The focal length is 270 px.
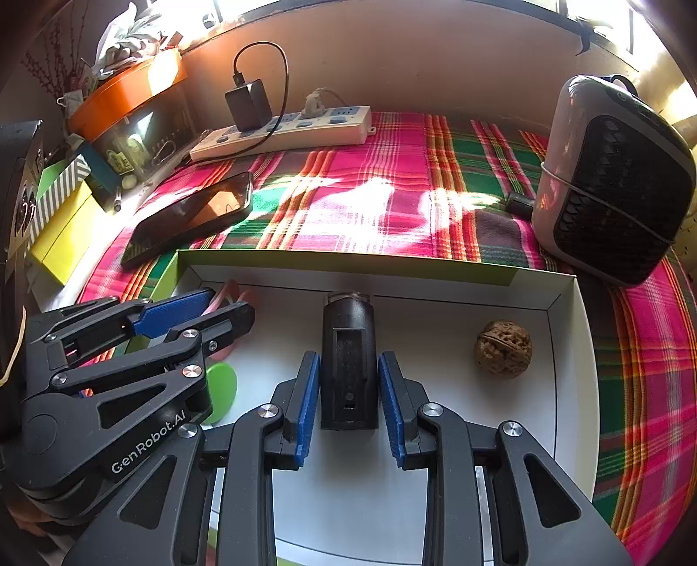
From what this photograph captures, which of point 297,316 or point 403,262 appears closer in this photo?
point 403,262

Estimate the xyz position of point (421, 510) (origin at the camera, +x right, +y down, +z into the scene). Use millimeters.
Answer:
(34, 98, 88)

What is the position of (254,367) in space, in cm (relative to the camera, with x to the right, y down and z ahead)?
(-5.1, 4.2, 13.8)

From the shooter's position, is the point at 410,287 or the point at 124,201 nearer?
the point at 410,287

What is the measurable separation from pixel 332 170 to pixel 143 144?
1.265ft

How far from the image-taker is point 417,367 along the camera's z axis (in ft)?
0.414

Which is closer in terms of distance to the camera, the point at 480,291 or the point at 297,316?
the point at 480,291

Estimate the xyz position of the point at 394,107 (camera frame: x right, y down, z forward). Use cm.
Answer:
(7.4, -28.5, 33.9)

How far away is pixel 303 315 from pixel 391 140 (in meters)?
0.228

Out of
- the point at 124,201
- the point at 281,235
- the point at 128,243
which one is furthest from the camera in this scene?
the point at 124,201

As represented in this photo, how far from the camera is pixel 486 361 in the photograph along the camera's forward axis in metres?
0.106

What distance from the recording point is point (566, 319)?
105 mm

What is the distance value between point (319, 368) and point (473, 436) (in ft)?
0.222

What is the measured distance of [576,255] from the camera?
0.420ft

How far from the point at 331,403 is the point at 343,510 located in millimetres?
56

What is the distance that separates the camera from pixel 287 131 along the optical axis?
0.871 feet

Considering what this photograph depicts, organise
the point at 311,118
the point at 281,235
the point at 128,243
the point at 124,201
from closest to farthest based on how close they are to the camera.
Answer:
the point at 281,235 < the point at 128,243 < the point at 311,118 < the point at 124,201

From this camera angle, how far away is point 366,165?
0.774 feet

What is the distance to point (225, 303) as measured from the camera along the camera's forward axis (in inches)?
5.82

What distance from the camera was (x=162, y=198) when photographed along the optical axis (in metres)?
0.284

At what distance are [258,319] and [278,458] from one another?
103 mm

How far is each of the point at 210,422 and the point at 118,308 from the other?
0.079m

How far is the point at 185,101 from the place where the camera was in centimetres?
35.7
